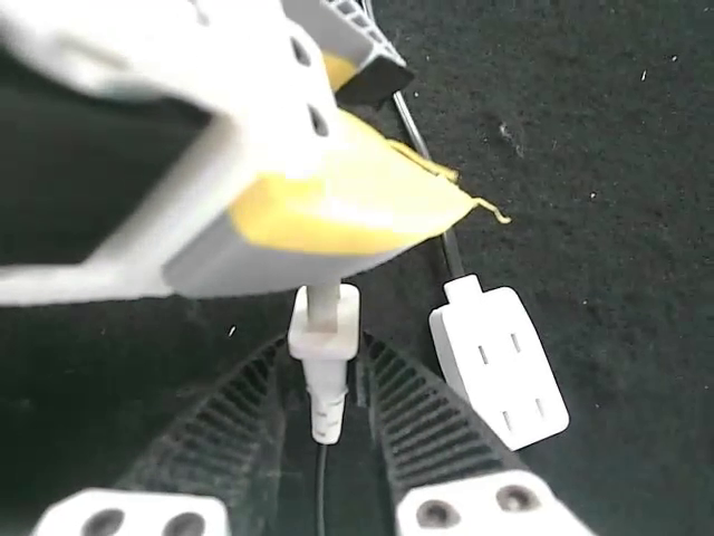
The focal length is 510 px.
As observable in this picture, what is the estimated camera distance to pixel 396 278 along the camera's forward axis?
17.7 cm

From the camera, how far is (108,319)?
155 millimetres

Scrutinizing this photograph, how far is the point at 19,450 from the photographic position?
0.143 m

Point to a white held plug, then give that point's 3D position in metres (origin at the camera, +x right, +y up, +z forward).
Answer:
(322, 332), at (-0.006, -0.016, 0.113)

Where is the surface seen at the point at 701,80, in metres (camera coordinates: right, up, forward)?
(0.154, 0.079, 0.223)

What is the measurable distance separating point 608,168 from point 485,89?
5.9 centimetres

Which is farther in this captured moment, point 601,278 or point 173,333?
point 601,278

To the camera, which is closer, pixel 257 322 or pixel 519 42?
pixel 257 322

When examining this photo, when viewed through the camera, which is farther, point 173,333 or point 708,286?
point 708,286

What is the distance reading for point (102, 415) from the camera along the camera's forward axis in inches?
5.89

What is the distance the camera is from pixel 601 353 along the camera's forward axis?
0.623ft

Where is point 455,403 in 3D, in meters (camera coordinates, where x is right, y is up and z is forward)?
(0.020, -0.027, 0.096)

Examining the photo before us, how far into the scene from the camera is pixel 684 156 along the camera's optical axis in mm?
213

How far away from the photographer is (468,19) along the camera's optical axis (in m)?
0.201

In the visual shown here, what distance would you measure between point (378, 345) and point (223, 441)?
0.141 ft

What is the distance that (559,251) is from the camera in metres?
0.193

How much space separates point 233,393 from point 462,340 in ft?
0.277

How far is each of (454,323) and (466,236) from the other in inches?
1.55
